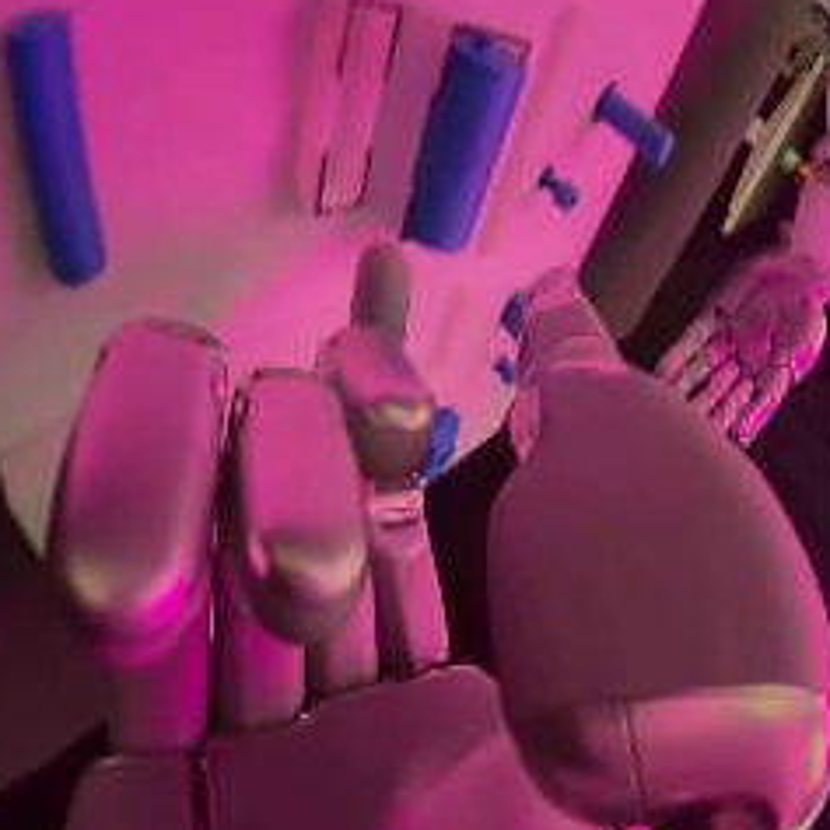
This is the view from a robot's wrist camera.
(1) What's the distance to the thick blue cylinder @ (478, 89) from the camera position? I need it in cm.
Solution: Estimated at 13.2cm.
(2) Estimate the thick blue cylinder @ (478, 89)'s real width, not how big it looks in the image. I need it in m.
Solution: About 0.025m, judging by the image.
